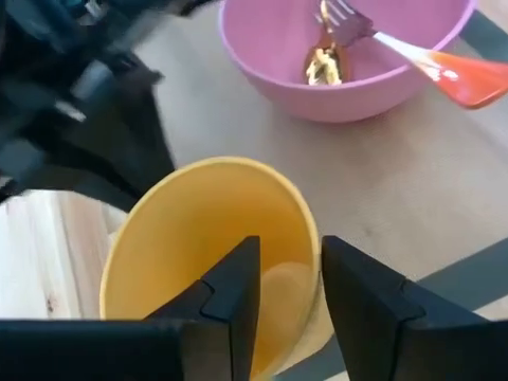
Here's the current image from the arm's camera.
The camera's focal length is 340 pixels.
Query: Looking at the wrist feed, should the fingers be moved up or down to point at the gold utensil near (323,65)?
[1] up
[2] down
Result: 1
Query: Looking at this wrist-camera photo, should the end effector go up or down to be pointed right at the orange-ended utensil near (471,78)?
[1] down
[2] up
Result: 2
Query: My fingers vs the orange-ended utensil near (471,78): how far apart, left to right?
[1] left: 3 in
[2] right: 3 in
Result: 2
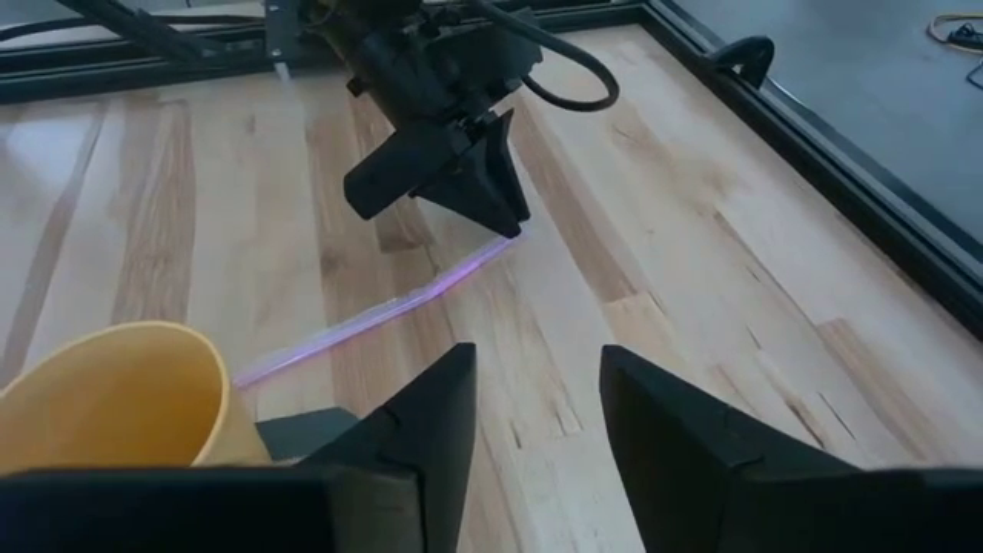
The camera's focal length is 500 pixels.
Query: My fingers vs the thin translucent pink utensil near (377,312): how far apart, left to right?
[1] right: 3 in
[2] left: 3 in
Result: 2
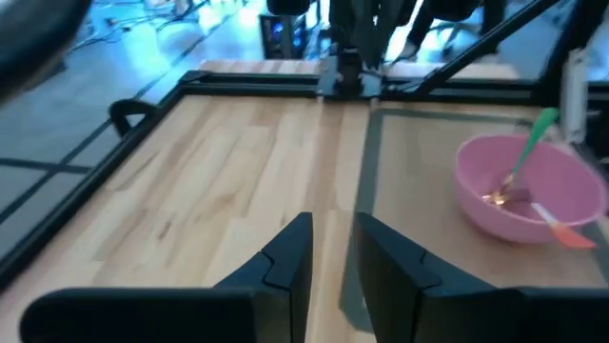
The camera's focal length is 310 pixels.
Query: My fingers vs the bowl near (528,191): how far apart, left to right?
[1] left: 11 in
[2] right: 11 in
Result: 2
